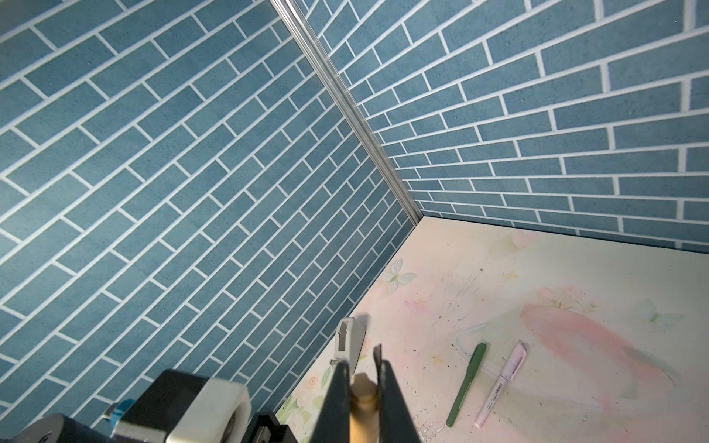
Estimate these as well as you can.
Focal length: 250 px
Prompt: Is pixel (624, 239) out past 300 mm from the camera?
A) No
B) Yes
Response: B

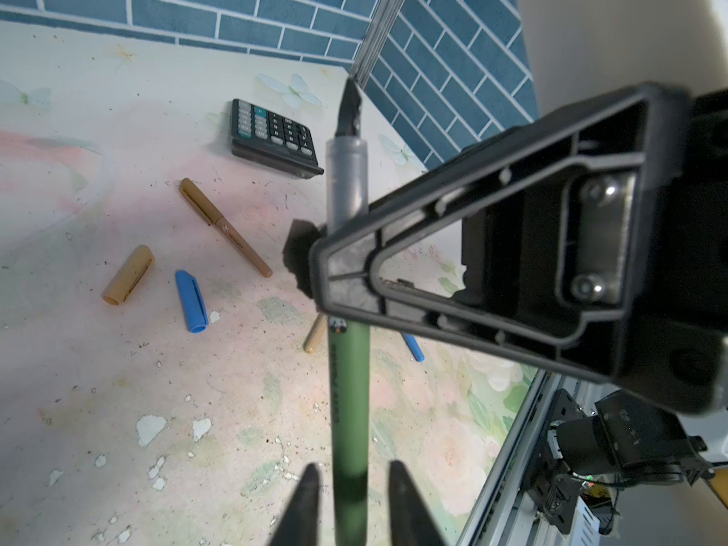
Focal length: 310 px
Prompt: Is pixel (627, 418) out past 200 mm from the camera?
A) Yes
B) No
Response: A

